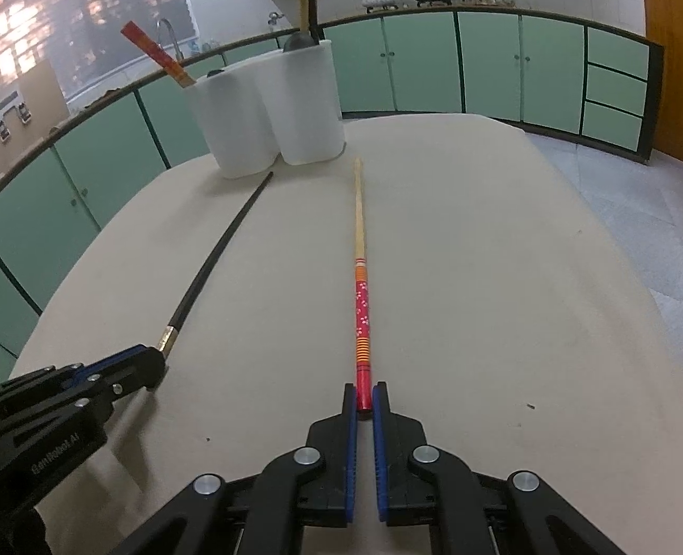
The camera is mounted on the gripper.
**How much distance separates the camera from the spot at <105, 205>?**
108.0 centimetres.

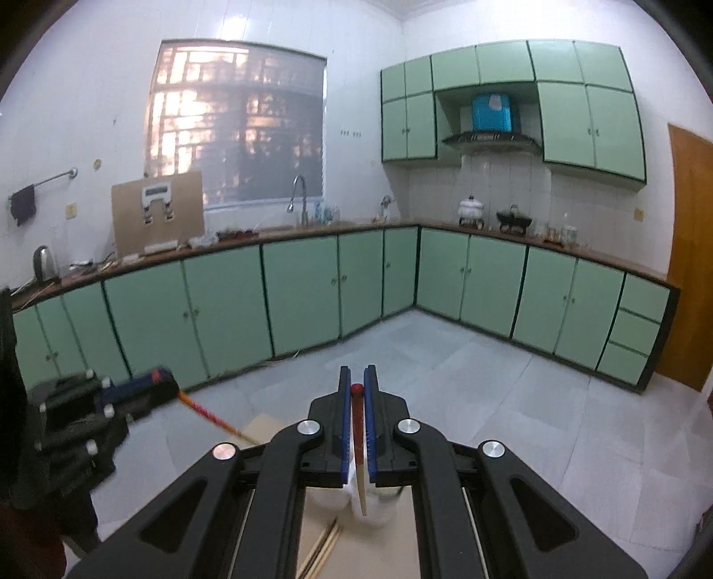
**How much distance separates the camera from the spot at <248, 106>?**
147.2 centimetres.

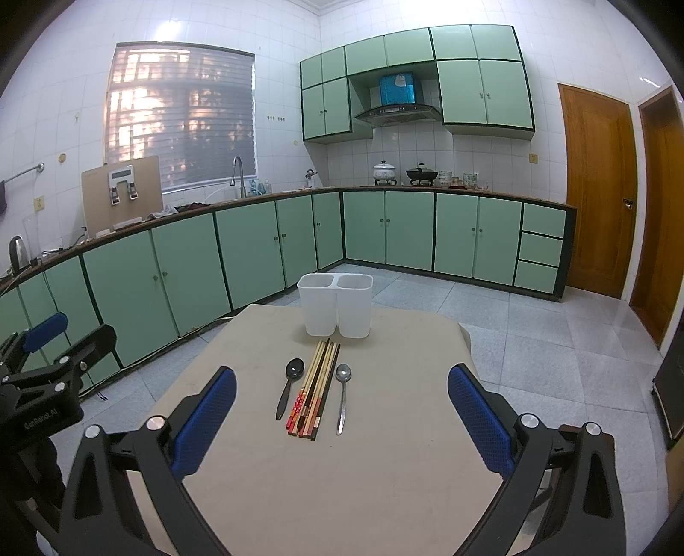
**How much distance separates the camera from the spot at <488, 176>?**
204.7 centimetres.

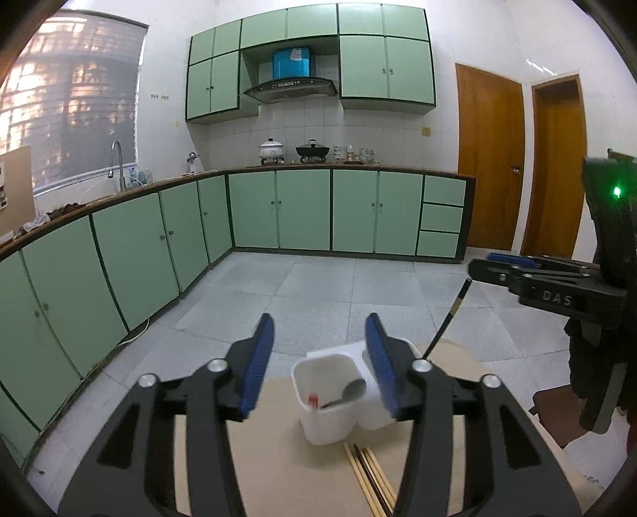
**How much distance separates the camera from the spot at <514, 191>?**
199.9 centimetres.

